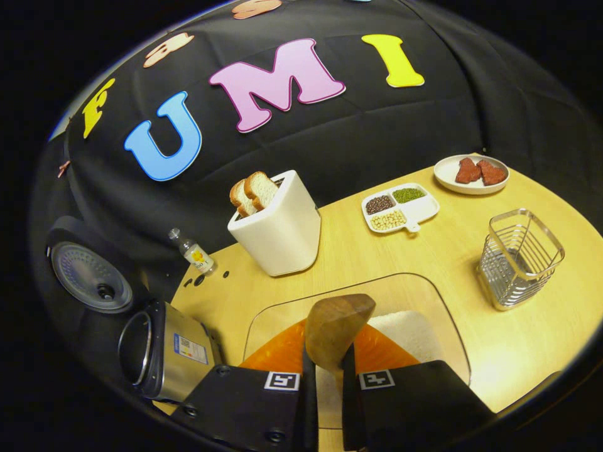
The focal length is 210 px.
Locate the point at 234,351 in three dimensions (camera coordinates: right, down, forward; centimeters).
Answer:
(-13.9, 27.0, 30.3)

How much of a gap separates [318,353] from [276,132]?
0.638 m

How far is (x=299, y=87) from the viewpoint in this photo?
0.489 metres

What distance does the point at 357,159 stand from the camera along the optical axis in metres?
0.628

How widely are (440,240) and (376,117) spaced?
1.667 feet

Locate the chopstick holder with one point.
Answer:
[517, 260]

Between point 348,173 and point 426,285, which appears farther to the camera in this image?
point 348,173

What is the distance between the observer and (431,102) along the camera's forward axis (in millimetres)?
498

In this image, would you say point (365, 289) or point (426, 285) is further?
point (365, 289)

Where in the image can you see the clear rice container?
(419,326)

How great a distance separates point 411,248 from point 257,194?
0.301 meters

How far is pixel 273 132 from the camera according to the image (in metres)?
0.569

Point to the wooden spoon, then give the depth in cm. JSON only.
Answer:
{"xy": [335, 329], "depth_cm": 8.0}

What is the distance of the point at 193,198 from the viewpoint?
0.663 meters

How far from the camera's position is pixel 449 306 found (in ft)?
0.646

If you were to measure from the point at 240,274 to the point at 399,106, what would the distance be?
791mm

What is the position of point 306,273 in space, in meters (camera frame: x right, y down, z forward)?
(0.010, 0.110, 0.406)

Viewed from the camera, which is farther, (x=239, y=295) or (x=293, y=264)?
(x=239, y=295)

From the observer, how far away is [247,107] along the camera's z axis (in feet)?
1.692

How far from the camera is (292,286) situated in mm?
394
